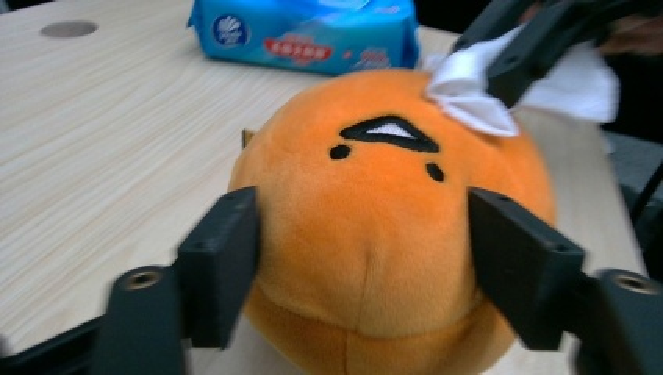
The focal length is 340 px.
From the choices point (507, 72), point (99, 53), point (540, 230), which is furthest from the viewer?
point (99, 53)

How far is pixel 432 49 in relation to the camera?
39.0 cm

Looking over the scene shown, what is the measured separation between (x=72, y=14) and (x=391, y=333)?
1.572ft

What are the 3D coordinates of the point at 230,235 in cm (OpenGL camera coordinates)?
(-2.1, -1.0, -7.0)

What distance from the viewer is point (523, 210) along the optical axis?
0.080 meters

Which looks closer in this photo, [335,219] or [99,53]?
[335,219]

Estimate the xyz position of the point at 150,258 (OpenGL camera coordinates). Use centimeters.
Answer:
(-9.0, -3.5, -16.9)

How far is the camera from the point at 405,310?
0.076 metres

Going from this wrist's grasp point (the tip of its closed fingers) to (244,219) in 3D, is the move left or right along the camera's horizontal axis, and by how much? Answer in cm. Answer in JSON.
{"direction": "left", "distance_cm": 3.0}

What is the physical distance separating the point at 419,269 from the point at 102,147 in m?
0.231

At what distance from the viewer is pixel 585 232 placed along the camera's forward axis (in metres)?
0.209

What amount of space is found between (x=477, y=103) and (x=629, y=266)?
16.8 centimetres

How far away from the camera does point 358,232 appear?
79mm

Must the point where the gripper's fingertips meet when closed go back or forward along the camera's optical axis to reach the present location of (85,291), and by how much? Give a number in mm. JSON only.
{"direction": "forward", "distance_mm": 41}

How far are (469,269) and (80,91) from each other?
31.4 cm

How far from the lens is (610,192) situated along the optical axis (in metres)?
0.238

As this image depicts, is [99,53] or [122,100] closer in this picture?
[122,100]

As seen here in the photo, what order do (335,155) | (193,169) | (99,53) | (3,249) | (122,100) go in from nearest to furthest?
(335,155)
(3,249)
(193,169)
(122,100)
(99,53)

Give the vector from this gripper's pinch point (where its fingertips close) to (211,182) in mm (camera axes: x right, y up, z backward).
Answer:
(-84, 11, -97)

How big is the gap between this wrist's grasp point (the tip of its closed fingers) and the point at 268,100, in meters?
0.197

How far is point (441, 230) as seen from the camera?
0.082 meters

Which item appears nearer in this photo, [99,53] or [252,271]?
[252,271]

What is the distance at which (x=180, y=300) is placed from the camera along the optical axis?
2.43 inches

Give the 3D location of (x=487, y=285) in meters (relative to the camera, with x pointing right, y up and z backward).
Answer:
(0.037, -0.023, -0.081)

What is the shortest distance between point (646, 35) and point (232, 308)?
9.19 inches

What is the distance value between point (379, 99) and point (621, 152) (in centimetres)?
180.8

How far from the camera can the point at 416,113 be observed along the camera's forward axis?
100 millimetres
